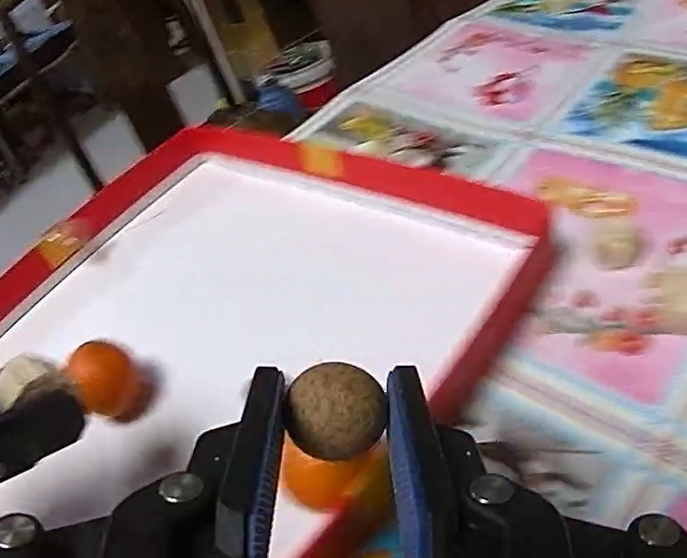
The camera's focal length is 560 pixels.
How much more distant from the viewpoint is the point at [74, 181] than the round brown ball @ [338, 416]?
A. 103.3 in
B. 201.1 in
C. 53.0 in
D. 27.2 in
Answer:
A
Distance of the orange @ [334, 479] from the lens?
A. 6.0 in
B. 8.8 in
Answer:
A
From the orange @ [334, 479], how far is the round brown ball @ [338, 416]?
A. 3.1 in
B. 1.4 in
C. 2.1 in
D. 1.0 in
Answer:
C
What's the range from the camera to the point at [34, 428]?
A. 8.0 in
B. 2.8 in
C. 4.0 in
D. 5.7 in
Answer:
D
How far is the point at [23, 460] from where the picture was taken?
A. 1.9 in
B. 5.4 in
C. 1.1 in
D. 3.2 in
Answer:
B
